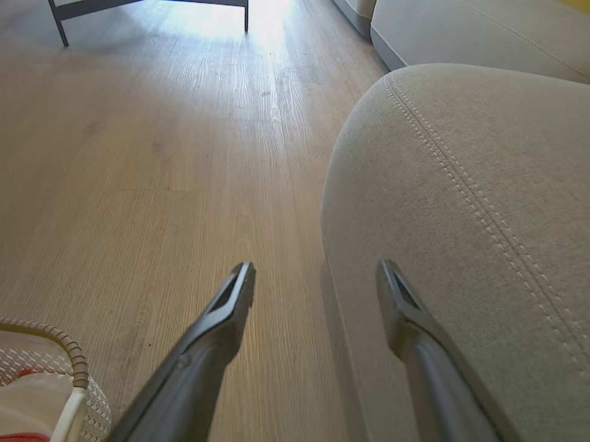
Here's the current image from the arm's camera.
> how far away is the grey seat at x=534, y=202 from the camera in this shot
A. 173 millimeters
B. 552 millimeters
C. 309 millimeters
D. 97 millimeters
A
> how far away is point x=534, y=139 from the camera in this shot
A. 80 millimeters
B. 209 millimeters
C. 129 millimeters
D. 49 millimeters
B
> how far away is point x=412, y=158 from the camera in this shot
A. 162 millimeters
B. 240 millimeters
B
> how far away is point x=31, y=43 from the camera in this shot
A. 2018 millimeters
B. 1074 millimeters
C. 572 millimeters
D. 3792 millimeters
B
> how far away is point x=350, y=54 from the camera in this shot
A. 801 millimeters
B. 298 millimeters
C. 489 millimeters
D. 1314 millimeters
D
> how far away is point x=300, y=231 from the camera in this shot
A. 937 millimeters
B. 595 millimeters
B
